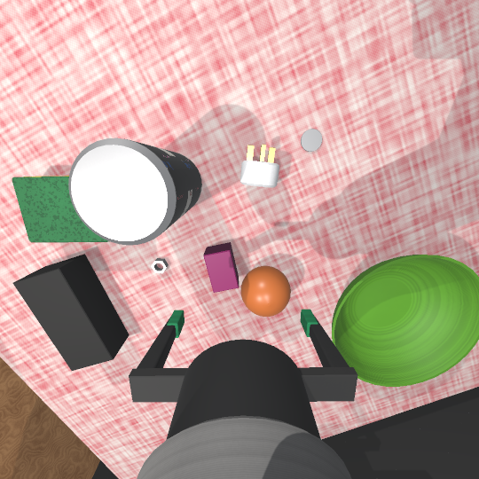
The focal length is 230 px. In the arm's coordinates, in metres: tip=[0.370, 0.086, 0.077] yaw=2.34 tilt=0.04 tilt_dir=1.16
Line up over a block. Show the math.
Block: at (221, 267)
Going straight down, the gripper lands at: (240, 264)
Error right in the picture ≈ -0.021 m
Error up in the picture ≈ 0.010 m
Picture right, in the arm's axes = (cos(yaw), sin(yaw)) = (cos(2.34), sin(2.34)) = (-0.696, 0.718)
Picture up, in the arm's axes = (-sin(yaw), cos(yaw)) = (-0.718, -0.696)
Move = error right * picture right + error up * picture up = -0.021 * (-0.696, 0.718) + 0.010 * (-0.718, -0.696) = (0.007, -0.022) m
Target = tip + move = (0.370, 0.086) + (0.007, -0.022) = (0.377, 0.064) m
Distance to move = sqrt(0.007^2 + (-0.022)^2) = 0.023 m
Lined up before moving (within 0.02 m)? 0.023 >= 0.02, so no
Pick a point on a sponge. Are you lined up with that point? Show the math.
Sponge: at (51, 210)
Going straight down, the gripper lands at: (240, 264)
Error right in the picture ≈ -0.187 m
Error up in the picture ≈ 0.076 m
Picture right, in the arm's axes = (cos(yaw), sin(yaw)) = (cos(2.34), sin(2.34)) = (-0.696, 0.718)
Picture up, in the arm's axes = (-sin(yaw), cos(yaw)) = (-0.718, -0.696)
Move = error right * picture right + error up * picture up = -0.187 * (-0.696, 0.718) + 0.076 * (-0.718, -0.696) = (0.076, -0.187) m
Target = tip + move = (0.370, 0.086) + (0.076, -0.187) = (0.446, -0.101) m
Distance to move = sqrt(0.076^2 + (-0.187)^2) = 0.202 m
Lined up (within 0.02 m)? 0.202 >= 0.02, so no
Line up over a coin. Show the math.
Coin: at (311, 140)
Going straight down, the gripper lands at: (240, 264)
Error right in the picture ≈ 0.077 m
Error up in the picture ≈ 0.141 m
Picture right, in the arm's axes = (cos(yaw), sin(yaw)) = (cos(2.34), sin(2.34)) = (-0.696, 0.718)
Picture up, in the arm's axes = (-sin(yaw), cos(yaw)) = (-0.718, -0.696)
Move = error right * picture right + error up * picture up = 0.077 * (-0.696, 0.718) + 0.141 * (-0.718, -0.696) = (-0.155, -0.043) m
Target = tip + move = (0.370, 0.086) + (-0.155, -0.043) = (0.215, 0.043) m
Distance to move = sqrt((-0.155)^2 + (-0.043)^2) = 0.161 m
Lined up before moving (within 0.02 m)? 0.161 >= 0.02, so no
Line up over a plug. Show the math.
Plug: at (260, 169)
Going straight down, the gripper lands at: (240, 264)
Error right in the picture ≈ 0.019 m
Error up in the picture ≈ 0.113 m
Picture right, in the arm's axes = (cos(yaw), sin(yaw)) = (cos(2.34), sin(2.34)) = (-0.696, 0.718)
Picture up, in the arm's axes = (-sin(yaw), cos(yaw)) = (-0.718, -0.696)
Move = error right * picture right + error up * picture up = 0.019 * (-0.696, 0.718) + 0.113 * (-0.718, -0.696) = (-0.094, -0.065) m
Target = tip + move = (0.370, 0.086) + (-0.094, -0.065) = (0.276, 0.021) m
Distance to move = sqrt((-0.094)^2 + (-0.065)^2) = 0.114 m
Lined up before moving (within 0.02 m)? 0.114 >= 0.02, so no
